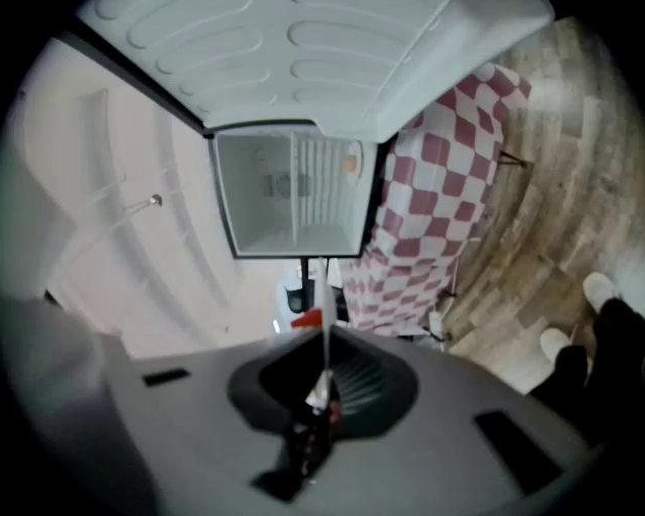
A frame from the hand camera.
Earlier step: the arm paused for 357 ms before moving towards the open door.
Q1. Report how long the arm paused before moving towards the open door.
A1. 357 ms

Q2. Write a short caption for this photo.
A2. Gripper facing an open white appliance

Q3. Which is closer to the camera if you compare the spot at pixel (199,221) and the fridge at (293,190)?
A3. The fridge at (293,190).

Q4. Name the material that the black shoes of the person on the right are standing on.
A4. The shoes are white; the floor looks like wood

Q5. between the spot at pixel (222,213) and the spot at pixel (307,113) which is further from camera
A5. The spot at pixel (222,213).

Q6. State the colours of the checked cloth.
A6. The checked cloth is dark pinkish red and white.

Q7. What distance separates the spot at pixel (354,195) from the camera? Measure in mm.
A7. 497 mm.

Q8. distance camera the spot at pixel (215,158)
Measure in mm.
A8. 309 mm.

